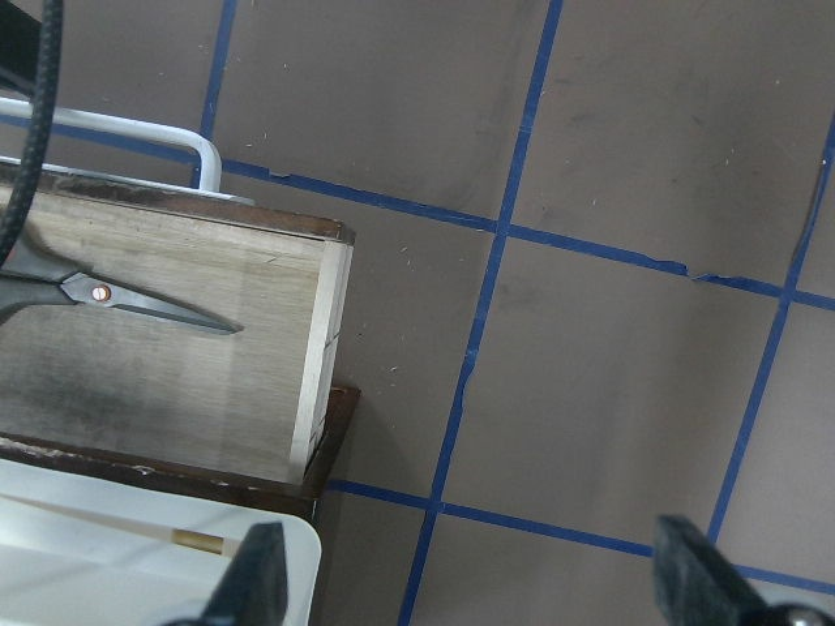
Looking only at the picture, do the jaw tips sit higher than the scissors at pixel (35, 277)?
no
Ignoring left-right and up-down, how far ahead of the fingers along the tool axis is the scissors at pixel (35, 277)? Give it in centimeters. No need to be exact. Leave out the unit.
18
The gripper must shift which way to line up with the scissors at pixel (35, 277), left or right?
left
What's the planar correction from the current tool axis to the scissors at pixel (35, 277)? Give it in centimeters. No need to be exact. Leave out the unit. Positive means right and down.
(-23, -6)
